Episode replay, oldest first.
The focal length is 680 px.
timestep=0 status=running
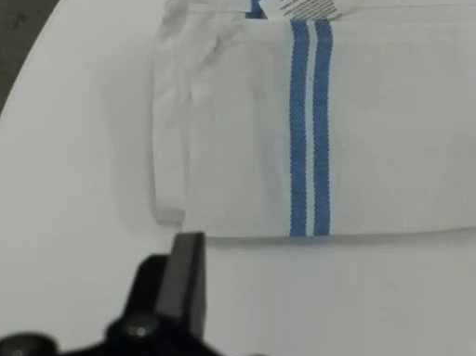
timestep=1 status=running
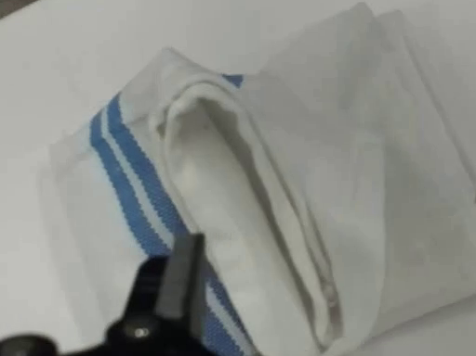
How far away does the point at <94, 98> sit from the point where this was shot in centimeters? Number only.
35.9
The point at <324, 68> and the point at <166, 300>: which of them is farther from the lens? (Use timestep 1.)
point at <324, 68>
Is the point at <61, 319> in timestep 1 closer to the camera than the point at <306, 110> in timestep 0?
Yes.
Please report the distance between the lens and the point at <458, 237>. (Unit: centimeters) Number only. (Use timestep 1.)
31.3
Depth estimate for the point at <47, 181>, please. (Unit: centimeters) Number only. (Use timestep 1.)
35.7
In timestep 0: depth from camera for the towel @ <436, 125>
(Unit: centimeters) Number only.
43.2
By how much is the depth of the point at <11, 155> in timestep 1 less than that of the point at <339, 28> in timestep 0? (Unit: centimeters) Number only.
6.5
